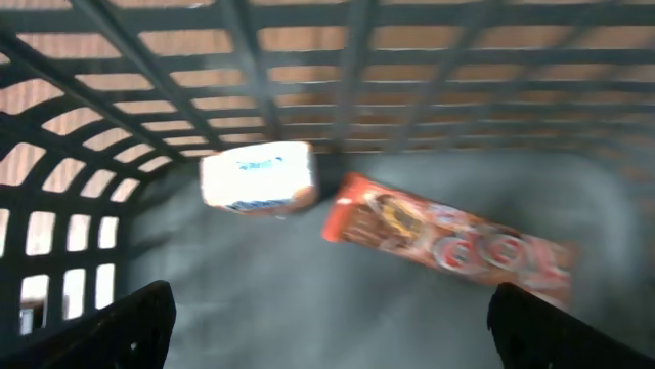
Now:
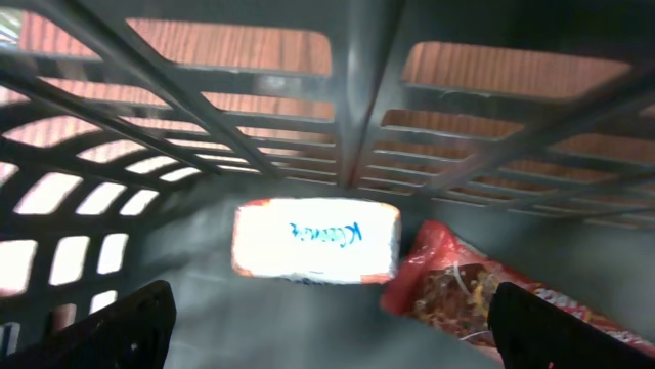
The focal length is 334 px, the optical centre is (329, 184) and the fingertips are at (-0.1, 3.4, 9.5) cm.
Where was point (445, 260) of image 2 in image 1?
[363, 196]
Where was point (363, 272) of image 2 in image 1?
[293, 188]
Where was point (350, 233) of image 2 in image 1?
[278, 161]
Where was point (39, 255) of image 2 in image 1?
[57, 227]
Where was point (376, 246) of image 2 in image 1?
[298, 170]
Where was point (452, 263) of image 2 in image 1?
[368, 196]
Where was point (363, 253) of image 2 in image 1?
[289, 172]
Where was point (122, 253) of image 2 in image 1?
[115, 233]
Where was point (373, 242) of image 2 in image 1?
[294, 164]
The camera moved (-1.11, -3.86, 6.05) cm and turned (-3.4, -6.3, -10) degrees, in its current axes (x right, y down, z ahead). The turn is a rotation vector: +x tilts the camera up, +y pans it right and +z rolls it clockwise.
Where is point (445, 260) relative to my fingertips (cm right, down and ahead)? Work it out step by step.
Same point in image 1: (363, 196)
Lens distortion: small
Corrected for the turn = (363, 196) rotated by (3.4, 6.3, 10) degrees = (400, 185)
Parallax in y = 185 − 260 = -75 px
Pixels from centre = 185 − 184 = 1 px
Depth = (focal length × move down − pixels from centre × move ahead) / parallax = (334 × (-3.86) − 1 × 6.05) / (-75) = (-1289.24 − 6.05) / (-75) = -1295.29 / (-75) = 17.3 cm
Right of the camera = (x − centre x) × depth / focal length = (445 − 329) × 17.3 / 334 = 6.0 cm
Down from the camera = (y − centre y) × depth / focal length = (260 − 184) × 17.3 / 334 = 3.9 cm
Offset = (right, down, depth) − fingertips = (6.0, 3.9, 17.3) − (-0.1, 3.4, 9.5) = (6.1, 0.5, 7.8) cm
Is that point where the fingertips would close? no
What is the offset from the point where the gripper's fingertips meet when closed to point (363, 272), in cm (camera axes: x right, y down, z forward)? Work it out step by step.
Same point in image 1: (293, 188)
Lens distortion: small
Corrected for the turn = (293, 188) rotated by (3.4, 6.3, 10) degrees = (331, 165)
Parallax in y = 165 − 272 = -107 px
Pixels from centre = 165 − 184 = -19 px
Depth = (focal length × move down − pixels from centre × move ahead) / parallax = (334 × (-3.86) − (-19) × 6.05) / (-107) = (-1289.24 − (-114.95)) / (-107) = -1174.29 / (-107) = 11.0 cm
Right of the camera = (x − centre x) × depth / focal length = (363 − 329) × 11.0 / 334 = 1.1 cm
Down from the camera = (y − centre y) × depth / focal length = (272 − 184) × 11.0 / 334 = 2.9 cm
Offset = (right, down, depth) − fingertips = (1.1, 2.9, 11.0) − (-0.1, 3.4, 9.5) = (1.2, -0.5, 1.5) cm
Is that point where the fingertips would close? no
